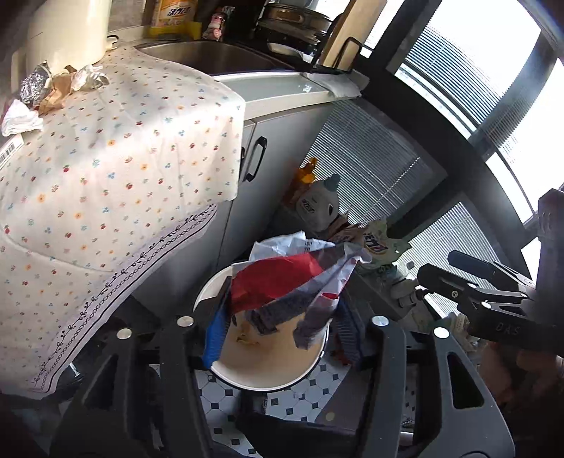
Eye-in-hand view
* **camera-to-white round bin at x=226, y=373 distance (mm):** 298
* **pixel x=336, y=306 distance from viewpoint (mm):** 91
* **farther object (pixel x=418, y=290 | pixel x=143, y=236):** pixel x=418, y=290
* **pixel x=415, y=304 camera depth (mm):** 854
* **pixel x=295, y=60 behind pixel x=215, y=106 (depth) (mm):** 203
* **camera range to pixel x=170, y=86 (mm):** 216
